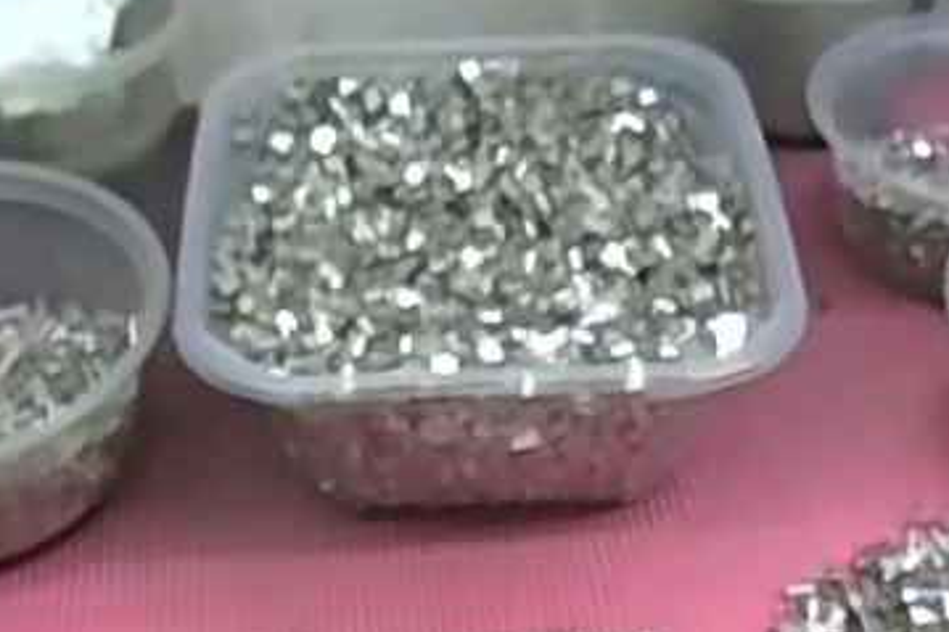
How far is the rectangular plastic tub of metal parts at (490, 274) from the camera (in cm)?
50.7
